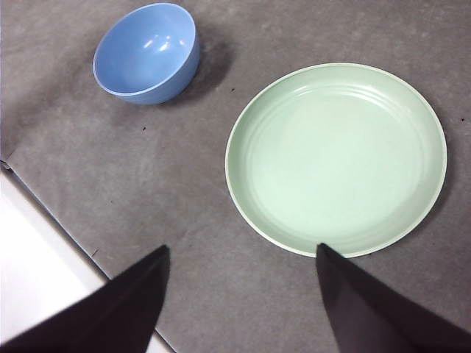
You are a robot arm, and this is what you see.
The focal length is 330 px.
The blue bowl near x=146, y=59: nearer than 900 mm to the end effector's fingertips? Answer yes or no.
Yes.
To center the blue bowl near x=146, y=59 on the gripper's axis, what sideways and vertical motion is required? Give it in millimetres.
It's 127 mm left and 56 mm up.
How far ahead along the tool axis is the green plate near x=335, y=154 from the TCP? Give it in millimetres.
The green plate near x=335, y=154 is 212 mm ahead.
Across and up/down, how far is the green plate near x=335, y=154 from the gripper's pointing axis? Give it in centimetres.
It's 9.4 cm right and 2.8 cm down.
